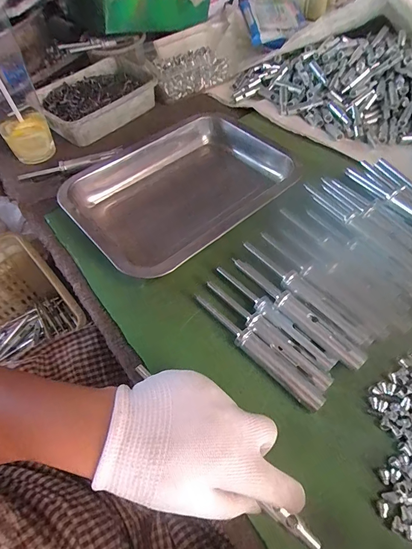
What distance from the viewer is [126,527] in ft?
1.222

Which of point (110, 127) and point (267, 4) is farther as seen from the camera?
point (267, 4)

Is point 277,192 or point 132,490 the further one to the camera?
point 277,192

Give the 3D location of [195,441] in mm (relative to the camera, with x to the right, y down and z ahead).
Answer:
(-6, 100, 202)

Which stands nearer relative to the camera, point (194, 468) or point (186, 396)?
point (194, 468)

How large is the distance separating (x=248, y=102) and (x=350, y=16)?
0.188 m

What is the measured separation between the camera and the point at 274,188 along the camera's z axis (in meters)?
0.388

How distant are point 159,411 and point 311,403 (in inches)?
5.16

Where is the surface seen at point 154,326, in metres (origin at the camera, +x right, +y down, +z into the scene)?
(-0.050, 0.050, 0.326)

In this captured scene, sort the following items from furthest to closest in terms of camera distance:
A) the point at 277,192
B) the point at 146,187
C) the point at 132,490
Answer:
the point at 146,187 > the point at 277,192 > the point at 132,490

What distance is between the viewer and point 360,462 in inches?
10.22

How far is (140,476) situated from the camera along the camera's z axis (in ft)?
0.640

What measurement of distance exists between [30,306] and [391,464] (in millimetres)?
975

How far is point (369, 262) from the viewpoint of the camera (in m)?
0.326

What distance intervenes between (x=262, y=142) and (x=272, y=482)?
38.1 cm

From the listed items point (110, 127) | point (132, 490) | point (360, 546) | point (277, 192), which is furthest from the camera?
point (110, 127)

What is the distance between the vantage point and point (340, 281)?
0.318m

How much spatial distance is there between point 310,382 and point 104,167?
344 mm

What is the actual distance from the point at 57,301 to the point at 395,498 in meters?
0.952

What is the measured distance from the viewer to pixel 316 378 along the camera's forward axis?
28.3 cm

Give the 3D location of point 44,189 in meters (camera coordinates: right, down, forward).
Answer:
(-0.219, -0.115, 0.456)

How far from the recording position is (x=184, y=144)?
472mm

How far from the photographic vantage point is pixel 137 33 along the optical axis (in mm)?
634
